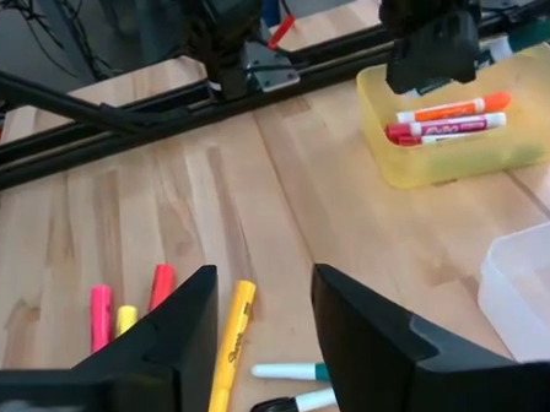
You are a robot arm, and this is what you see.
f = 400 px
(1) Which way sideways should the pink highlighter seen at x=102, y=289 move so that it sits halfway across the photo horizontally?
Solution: right
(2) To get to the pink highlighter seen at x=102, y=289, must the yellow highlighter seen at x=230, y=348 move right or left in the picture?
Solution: left
